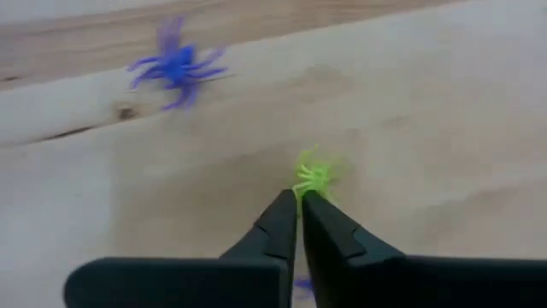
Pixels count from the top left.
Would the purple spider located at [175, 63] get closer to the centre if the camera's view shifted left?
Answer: Yes
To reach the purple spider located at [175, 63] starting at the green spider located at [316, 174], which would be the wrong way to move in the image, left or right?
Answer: Right
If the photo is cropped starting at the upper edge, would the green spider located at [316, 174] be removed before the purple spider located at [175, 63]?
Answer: No
